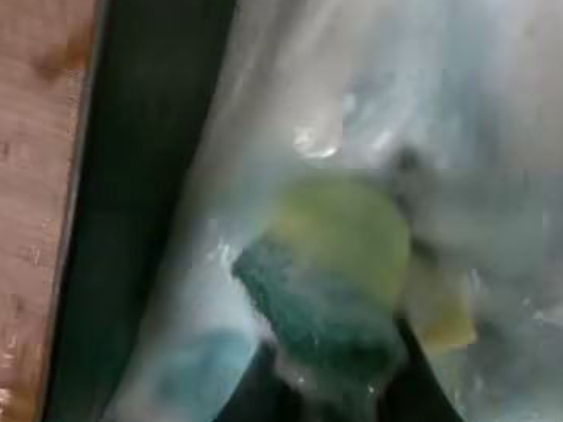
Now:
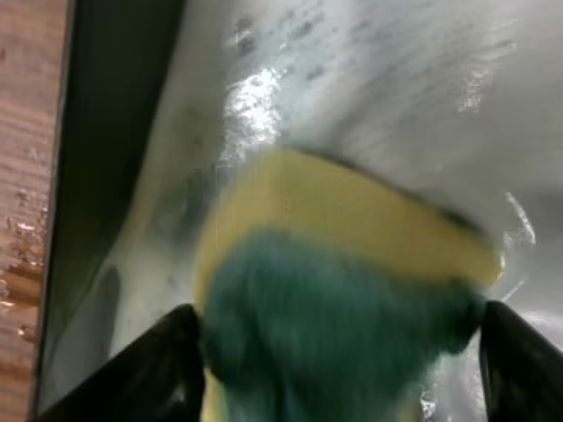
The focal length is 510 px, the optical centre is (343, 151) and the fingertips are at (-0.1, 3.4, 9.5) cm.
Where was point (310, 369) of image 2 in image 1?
out of view
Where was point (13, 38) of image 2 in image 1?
[19, 132]
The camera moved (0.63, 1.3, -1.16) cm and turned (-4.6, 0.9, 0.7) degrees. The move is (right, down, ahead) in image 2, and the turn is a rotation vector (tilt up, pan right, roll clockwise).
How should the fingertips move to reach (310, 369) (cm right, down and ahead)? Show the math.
Match in image 1: out of view, so can't triangulate
Depth ≈ 8.3 cm
Right of the camera = (x - centre x) * depth / focal length = (310 - 343) * 8.3 / 510 = -0.5 cm
Down from the camera = (y - centre y) * depth / focal length = (369 - 151) * 8.3 / 510 = 3.5 cm
Offset = (right, down, depth) - fingertips = (-0.5, 3.5, 8.3) - (-0.1, 3.4, 9.5) = (-0.4, 0.1, -1.2) cm
Between the fingers? yes
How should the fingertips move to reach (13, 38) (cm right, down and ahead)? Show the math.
Match in image 1: (19, 132)
Lens distortion: small
With the camera's turn undone = (19, 132) rotated by (4.6, -0.9, -0.7) degrees = (5, 94)
Parallax in y = 94 - 38 = 56 px
Pixels from centre = 94 - 151 = -57 px
Depth = (focal length * move down - pixels from centre * move ahead) / parallax = (510 * 1.3 - (-57) * (-1.16)) / 56 = (663 - 66.12) / 56 = 596.88 / 56 = 10.7 cm
Right of the camera = (x - centre x) * depth / focal length = (13 - 343) * 10.7 / 510 = -6.9 cm
Down from the camera = (y - centre y) * depth / focal length = (38 - 151) * 10.7 / 510 = -2.4 cm
Offset = (right, down, depth) - fingertips = (-6.9, -2.4, 10.7) - (-0.1, 3.4, 9.5) = (-6.8, -5.8, 1.2) cm
Between the fingers? no
